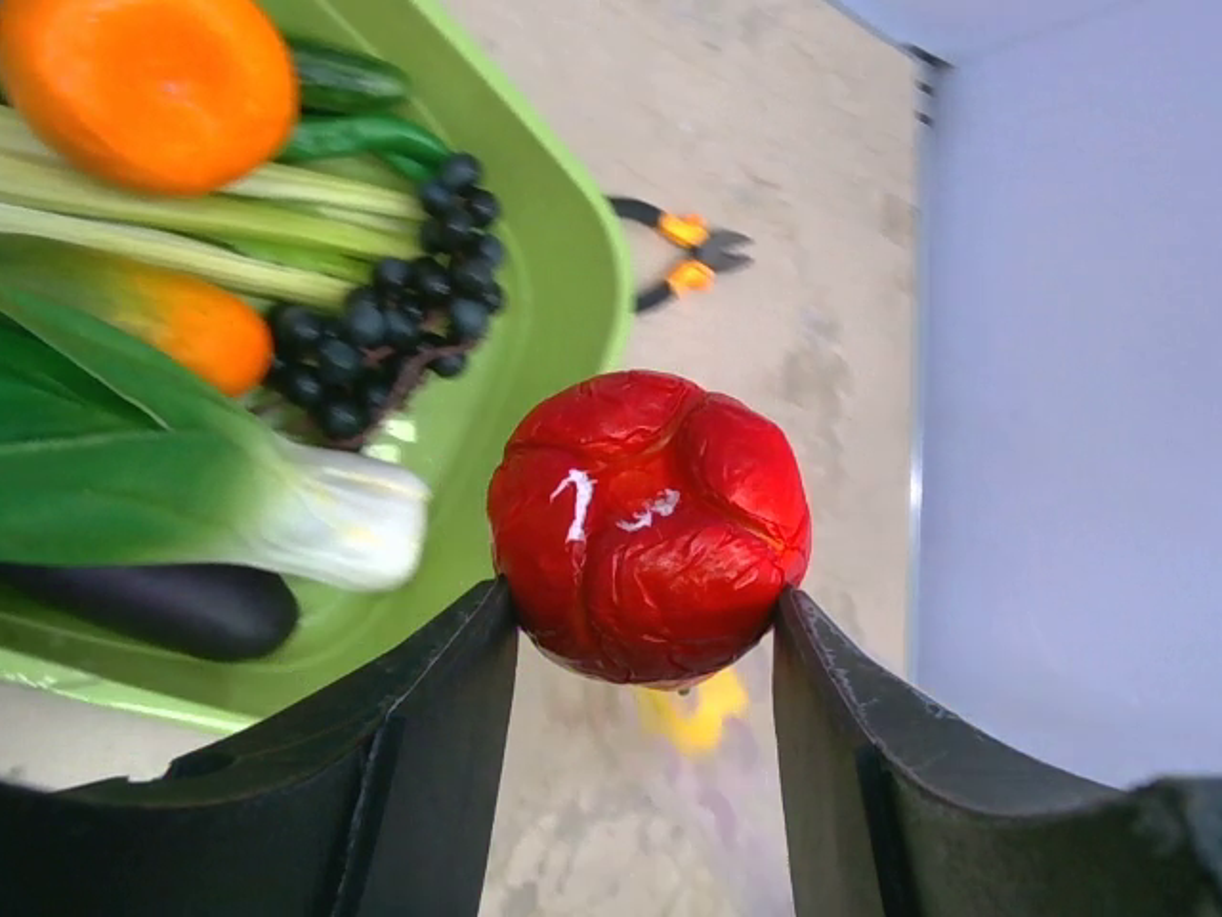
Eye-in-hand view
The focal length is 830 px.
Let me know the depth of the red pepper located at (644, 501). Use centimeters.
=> 13.5 centimeters
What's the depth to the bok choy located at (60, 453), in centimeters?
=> 20.6 centimeters
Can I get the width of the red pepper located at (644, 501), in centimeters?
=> 5.1 centimeters
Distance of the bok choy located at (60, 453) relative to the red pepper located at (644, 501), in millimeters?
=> 167 millimeters
